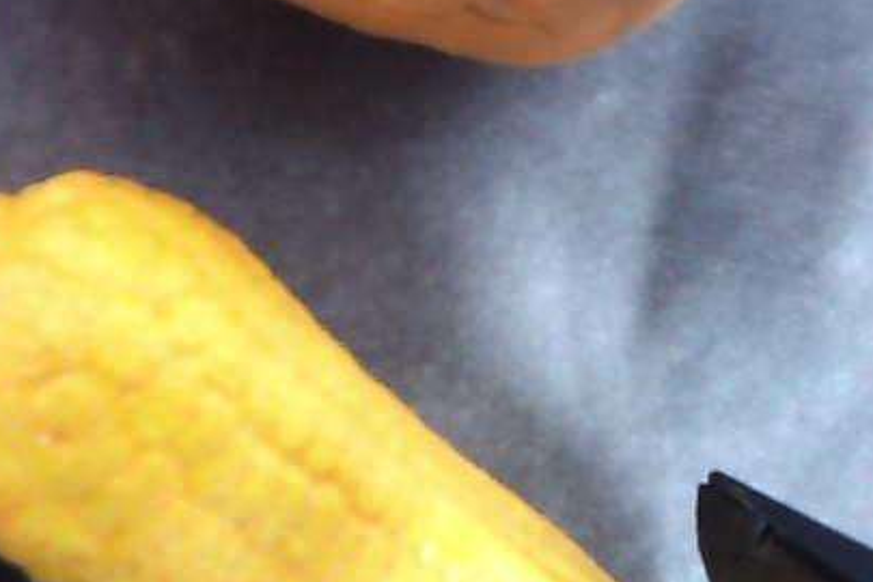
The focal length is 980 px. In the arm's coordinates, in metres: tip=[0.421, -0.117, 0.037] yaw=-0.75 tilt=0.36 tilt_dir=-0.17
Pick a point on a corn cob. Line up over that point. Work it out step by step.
Corn cob: at (272, 507)
Spot straight below the gripper: (371, 509)
Error right in the picture ≈ -0.017 m
Error up in the picture ≈ 0.009 m
Picture right, in the arm's axes = (cos(yaw), sin(yaw)) = (cos(-0.75), sin(-0.75)) = (0.732, -0.682)
Picture up, in the arm's axes = (-sin(yaw), cos(yaw)) = (0.682, 0.732)
Move = error right * picture right + error up * picture up = -0.017 * (0.732, -0.682) + 0.009 * (0.682, 0.732) = (-0.006, 0.018) m
Goal = tip + move = (0.421, -0.117) + (-0.006, 0.018) = (0.415, -0.099) m
Distance to move = sqrt((-0.006)^2 + 0.018^2) = 0.019 m
Lined up already (within 0.02 m)? 0.019 < 0.02, so yes
